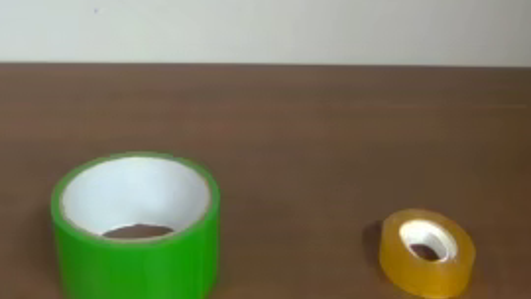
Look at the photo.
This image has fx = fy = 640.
Operator: Teleop here, how wide is the yellow tape roll at column 425, row 242 so I can set the jaws in inches? Reply in plain English.
Robot: Somewhere near 2.0 inches.
Operator: What depth does the camera see the green tape roll at column 132, row 280 at in inches? Reply in plain English.
Robot: The green tape roll at column 132, row 280 sits about 12.5 inches away.
Operator: I'd like the distance from the camera to the yellow tape roll at column 425, row 242. Give it in inches. Reply in plain English.
Robot: The yellow tape roll at column 425, row 242 sits about 15.1 inches away.
Operator: Measure the straight-line distance from the green tape roll at column 132, row 280 to the yellow tape roll at column 425, row 242. Give it in inches. Reply in plain English.
Robot: About 7.0 inches apart.
